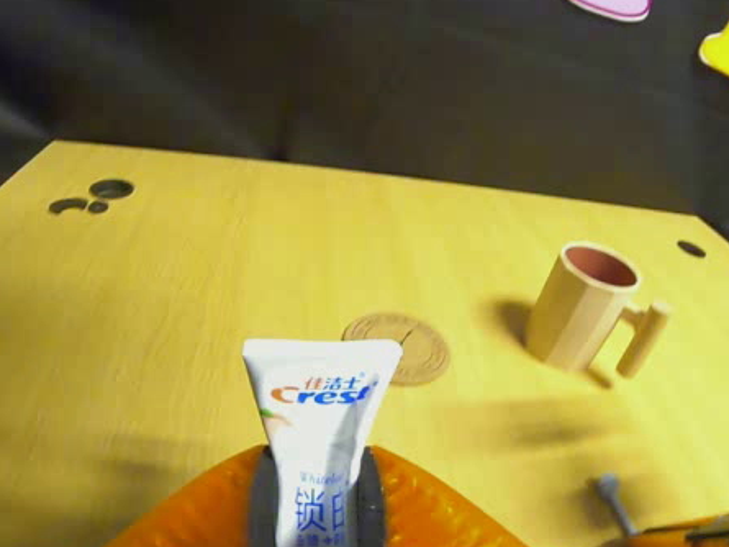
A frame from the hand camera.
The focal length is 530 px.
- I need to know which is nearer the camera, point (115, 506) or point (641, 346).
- Point (115, 506)
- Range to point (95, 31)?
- ~19.8 in
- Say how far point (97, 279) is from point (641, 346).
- ~19.1 in
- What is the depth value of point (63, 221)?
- ~19.5 in
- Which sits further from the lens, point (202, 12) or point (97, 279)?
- Point (202, 12)
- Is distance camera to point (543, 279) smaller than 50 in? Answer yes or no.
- Yes
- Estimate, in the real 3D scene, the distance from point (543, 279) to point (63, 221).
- ~21.4 in
